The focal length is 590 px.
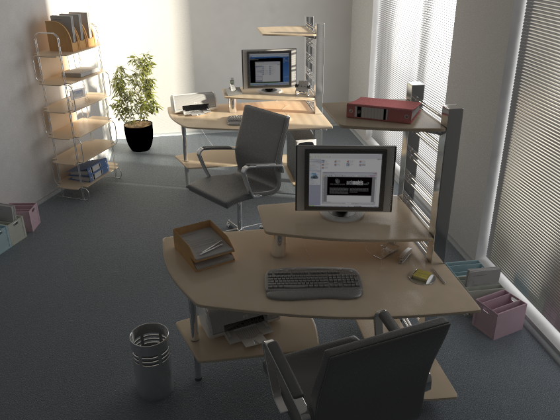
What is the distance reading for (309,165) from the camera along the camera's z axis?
121 inches

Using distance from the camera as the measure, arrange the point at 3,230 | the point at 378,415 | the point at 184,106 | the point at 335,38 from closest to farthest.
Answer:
the point at 378,415, the point at 3,230, the point at 184,106, the point at 335,38

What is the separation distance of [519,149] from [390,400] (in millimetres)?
2238

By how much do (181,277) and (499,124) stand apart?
2419 millimetres

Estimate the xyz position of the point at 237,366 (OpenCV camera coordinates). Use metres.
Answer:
(-0.25, 0.92, 3.47)

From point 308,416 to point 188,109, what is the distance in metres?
4.01

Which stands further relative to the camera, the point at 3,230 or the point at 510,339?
the point at 3,230

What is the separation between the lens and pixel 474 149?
4.32m

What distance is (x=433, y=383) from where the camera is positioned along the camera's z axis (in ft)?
10.3

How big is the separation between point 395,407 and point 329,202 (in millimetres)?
1180

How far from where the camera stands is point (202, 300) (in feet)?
9.19

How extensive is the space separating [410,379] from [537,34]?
2.38m

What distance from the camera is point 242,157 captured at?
4.76m

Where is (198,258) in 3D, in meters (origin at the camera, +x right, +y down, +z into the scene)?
(-0.42, 0.25, 3.01)

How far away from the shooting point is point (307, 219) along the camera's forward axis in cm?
321

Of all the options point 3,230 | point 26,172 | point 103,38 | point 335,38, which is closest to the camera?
point 3,230

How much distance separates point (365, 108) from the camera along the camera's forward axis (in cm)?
287

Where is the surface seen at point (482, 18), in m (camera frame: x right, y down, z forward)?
(1.39, -1.32, 4.05)

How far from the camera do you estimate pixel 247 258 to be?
315cm

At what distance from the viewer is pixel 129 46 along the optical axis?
681cm

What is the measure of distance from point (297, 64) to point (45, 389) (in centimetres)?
508

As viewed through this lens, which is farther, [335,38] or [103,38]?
[335,38]

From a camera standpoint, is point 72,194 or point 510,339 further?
point 72,194
